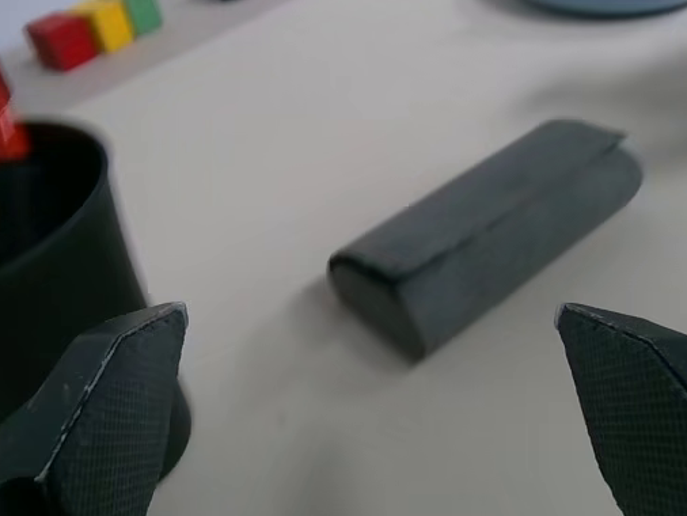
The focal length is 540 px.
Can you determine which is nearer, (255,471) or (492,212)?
(255,471)

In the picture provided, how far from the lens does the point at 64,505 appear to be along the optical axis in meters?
0.056

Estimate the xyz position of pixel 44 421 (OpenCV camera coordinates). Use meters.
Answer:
(-0.034, 0.019, 0.059)

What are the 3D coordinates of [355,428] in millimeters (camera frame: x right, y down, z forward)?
(4, 63, 197)

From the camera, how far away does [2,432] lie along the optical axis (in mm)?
58

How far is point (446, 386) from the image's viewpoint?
0.208m

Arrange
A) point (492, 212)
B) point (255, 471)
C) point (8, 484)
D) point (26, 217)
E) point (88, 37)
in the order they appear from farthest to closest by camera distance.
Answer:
point (88, 37) → point (492, 212) → point (255, 471) → point (26, 217) → point (8, 484)

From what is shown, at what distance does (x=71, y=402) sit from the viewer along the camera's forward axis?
6.1 cm

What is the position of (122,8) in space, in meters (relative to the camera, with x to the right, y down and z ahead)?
(-0.214, -0.242, 0.516)

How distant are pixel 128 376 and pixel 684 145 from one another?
33.4 cm

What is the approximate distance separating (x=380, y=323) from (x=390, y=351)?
1.2 cm

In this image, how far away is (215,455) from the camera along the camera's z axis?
19.3 cm

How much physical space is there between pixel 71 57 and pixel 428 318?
1.505 ft

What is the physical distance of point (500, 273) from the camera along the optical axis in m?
0.224

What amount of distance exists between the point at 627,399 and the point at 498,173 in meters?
0.185

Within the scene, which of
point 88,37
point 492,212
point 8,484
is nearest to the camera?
point 8,484

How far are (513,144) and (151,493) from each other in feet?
0.803

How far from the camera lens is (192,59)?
0.489 m

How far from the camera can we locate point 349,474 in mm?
183

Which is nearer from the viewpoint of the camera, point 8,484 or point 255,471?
point 8,484

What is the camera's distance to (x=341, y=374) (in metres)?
0.216

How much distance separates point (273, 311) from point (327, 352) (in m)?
0.035

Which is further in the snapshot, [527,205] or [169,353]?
[527,205]
